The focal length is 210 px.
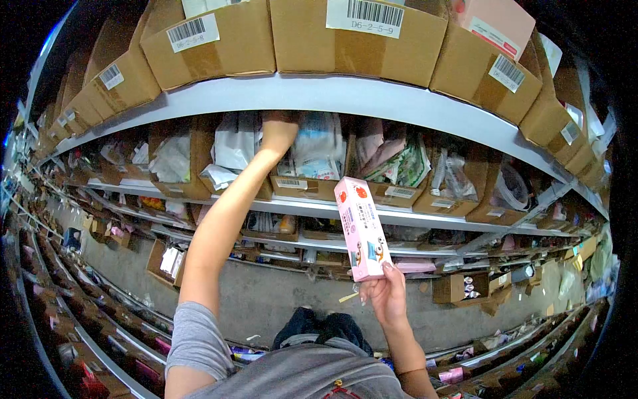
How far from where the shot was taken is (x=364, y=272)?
0.847 feet

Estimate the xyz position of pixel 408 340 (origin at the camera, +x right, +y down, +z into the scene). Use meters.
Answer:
(0.157, 0.222, 0.260)

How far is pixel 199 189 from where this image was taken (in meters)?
0.390

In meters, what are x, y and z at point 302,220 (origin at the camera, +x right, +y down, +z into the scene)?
(-0.036, 0.044, 0.662)

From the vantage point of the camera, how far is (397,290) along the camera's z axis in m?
0.247

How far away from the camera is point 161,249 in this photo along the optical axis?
1.268m

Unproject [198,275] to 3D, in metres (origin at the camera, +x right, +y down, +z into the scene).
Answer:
(-0.157, 0.092, 0.234)

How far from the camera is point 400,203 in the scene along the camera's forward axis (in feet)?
1.371

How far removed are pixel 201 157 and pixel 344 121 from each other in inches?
11.61

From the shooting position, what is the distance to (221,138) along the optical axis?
37.0 cm

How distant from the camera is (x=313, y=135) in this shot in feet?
1.152

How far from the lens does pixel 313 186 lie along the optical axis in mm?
387

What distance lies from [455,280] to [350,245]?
4.260 feet

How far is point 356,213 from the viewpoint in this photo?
0.983 feet
